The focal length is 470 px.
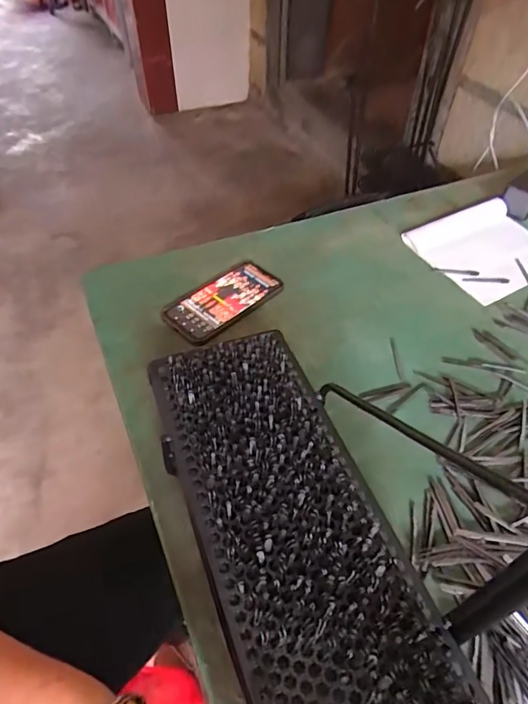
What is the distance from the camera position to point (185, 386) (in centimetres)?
44.8

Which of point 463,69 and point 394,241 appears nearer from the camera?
point 394,241

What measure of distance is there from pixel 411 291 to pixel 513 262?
7.37 inches

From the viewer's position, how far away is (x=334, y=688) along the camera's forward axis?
0.30m

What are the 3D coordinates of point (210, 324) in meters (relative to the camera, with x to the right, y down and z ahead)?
(-0.067, -0.034, 0.598)

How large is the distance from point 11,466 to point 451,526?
1.08 meters

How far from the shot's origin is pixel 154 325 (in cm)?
59.6

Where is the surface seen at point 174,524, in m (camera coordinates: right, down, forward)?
(-0.084, 0.163, 0.441)

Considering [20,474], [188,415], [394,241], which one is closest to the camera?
[188,415]

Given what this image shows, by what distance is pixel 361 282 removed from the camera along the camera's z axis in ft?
2.20

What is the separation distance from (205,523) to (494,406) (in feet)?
1.18

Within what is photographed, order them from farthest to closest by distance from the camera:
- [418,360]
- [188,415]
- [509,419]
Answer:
1. [418,360]
2. [509,419]
3. [188,415]

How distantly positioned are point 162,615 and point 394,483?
0.27 m

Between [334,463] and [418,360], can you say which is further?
[418,360]

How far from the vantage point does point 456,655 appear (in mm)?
311

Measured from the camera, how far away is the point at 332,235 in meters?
0.75

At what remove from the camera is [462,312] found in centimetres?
64.2

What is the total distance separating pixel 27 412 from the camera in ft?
4.09

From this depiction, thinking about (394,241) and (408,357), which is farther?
(394,241)

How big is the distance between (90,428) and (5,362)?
15.83 inches

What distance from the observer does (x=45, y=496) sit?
1107 millimetres

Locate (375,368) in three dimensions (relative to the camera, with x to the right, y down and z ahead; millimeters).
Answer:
(135, 21, 563)

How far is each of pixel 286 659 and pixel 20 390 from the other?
122.1 cm
